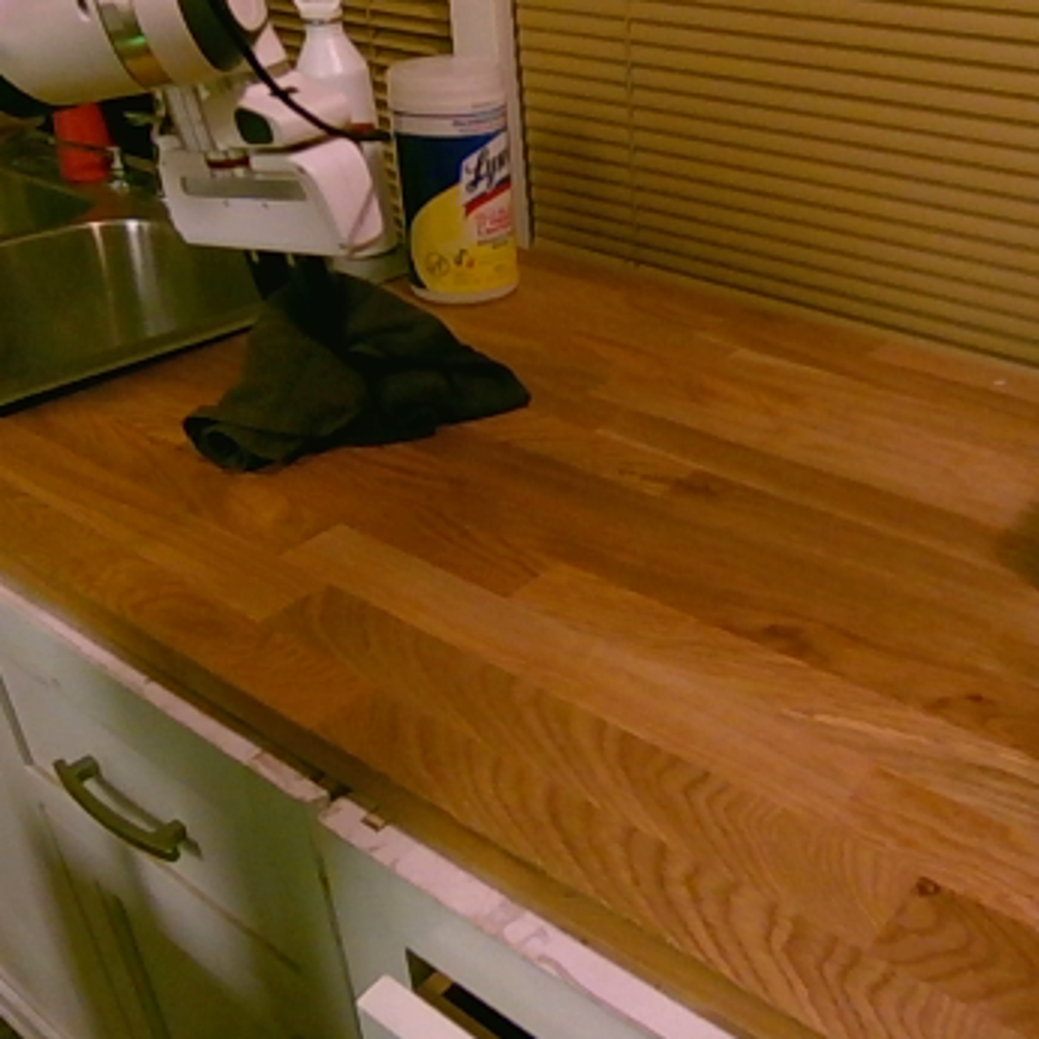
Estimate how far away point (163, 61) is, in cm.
69.4
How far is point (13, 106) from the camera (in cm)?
70.9
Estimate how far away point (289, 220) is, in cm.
83.0
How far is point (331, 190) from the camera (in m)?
0.792
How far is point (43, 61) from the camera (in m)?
0.686
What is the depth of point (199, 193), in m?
0.879
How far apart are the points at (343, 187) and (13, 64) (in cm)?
19.8
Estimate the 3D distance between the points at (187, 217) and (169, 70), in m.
0.213
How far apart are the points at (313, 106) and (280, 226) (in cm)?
9.2
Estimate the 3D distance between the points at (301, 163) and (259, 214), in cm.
8.3
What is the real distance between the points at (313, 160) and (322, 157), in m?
0.008
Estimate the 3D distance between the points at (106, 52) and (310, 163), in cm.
13.5
